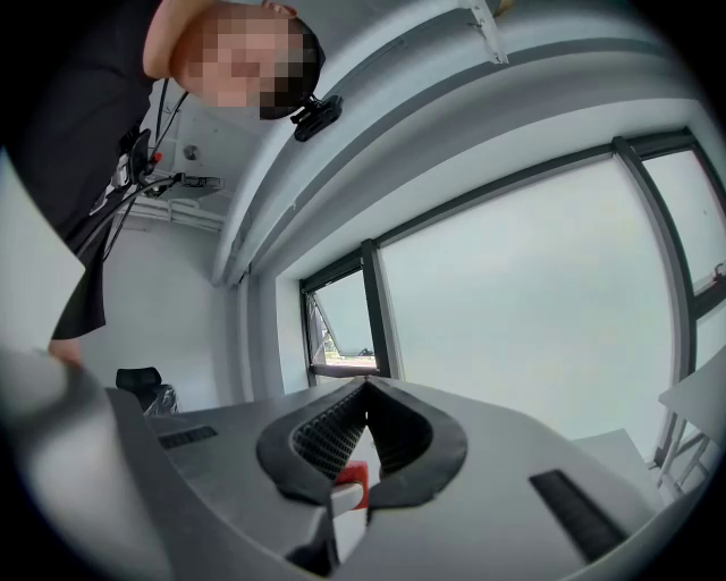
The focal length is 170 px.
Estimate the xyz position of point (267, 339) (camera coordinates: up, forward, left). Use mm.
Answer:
(-496, 1553, 986)

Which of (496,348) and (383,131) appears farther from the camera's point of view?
(496,348)

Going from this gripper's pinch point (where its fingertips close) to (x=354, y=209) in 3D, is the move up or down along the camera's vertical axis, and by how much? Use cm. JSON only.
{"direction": "up", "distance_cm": 46.9}

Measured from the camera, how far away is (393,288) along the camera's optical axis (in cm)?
104.9

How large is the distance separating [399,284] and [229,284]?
6.813 ft

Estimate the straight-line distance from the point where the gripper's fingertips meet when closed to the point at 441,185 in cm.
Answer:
83.9

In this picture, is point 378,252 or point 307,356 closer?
point 378,252

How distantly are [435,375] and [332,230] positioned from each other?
0.980 meters

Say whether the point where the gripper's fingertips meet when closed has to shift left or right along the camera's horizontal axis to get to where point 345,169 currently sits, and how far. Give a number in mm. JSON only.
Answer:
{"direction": "left", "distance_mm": 97}

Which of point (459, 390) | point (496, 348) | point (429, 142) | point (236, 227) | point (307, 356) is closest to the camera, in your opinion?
point (429, 142)

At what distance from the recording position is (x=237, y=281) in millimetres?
1751

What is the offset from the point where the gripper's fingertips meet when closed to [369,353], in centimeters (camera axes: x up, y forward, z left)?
(-48.1, 129.6, -4.0)

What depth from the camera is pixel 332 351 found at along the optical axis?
5.417 ft

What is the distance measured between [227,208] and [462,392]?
310.2 cm

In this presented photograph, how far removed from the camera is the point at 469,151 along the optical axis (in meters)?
0.476

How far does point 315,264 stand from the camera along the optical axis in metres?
1.341

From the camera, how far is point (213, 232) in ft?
5.999

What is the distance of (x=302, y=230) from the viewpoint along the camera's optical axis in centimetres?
118.5

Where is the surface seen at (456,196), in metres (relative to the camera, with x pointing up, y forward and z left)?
(0.473, 0.743, -0.460)

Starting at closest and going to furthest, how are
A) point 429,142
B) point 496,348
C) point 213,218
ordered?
point 429,142 → point 496,348 → point 213,218

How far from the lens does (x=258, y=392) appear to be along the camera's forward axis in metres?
1.592

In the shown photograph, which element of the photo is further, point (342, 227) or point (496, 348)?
point (342, 227)

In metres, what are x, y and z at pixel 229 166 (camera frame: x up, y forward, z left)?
(1.502, 1.473, 1.636)

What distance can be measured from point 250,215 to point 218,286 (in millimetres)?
1057

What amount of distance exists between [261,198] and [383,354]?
7.684 ft

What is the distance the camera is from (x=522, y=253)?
0.608 metres

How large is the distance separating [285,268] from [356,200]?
846 mm
